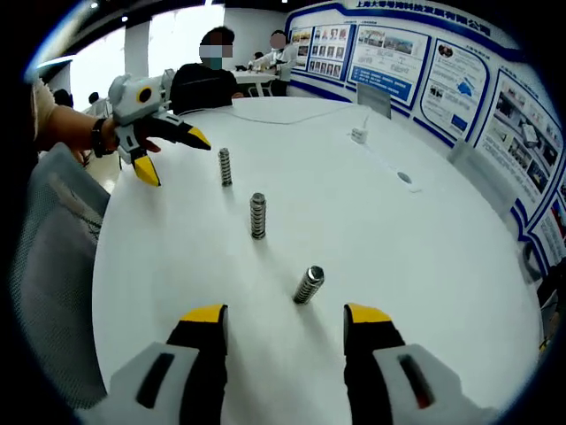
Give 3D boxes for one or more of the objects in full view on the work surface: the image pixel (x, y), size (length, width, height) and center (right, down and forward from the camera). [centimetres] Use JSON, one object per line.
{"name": "silver metal spring", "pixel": [313, 278], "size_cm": [1.4, 1.3, 5.8], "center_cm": [1.8, 6.3, 14.2]}
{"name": "silver metal spring", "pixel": [257, 201], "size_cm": [1.4, 1.1, 5.6], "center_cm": [-2.6, 0.8, 19.0]}

